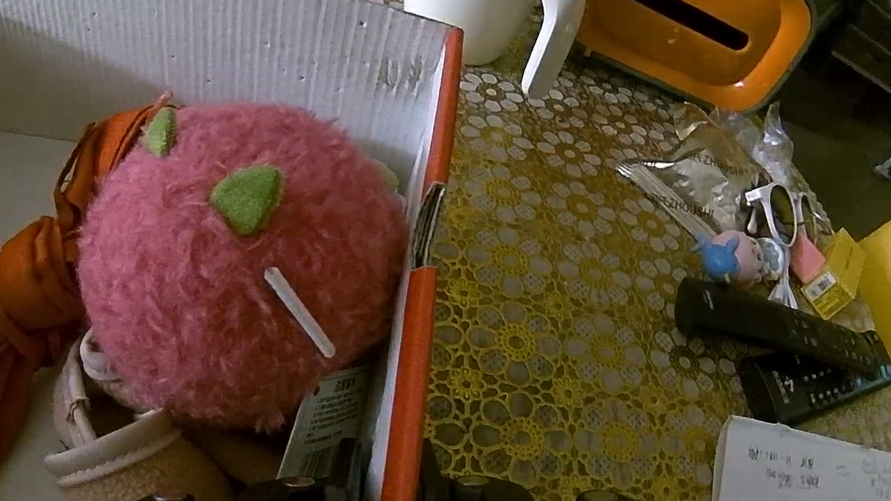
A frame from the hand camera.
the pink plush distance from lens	12.9 cm
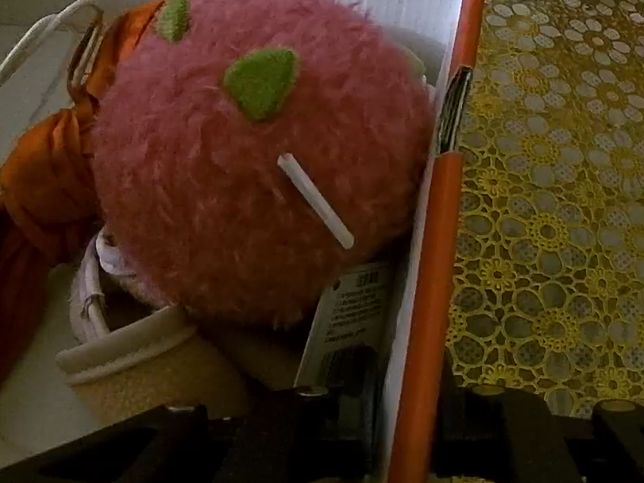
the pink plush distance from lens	12.8 cm
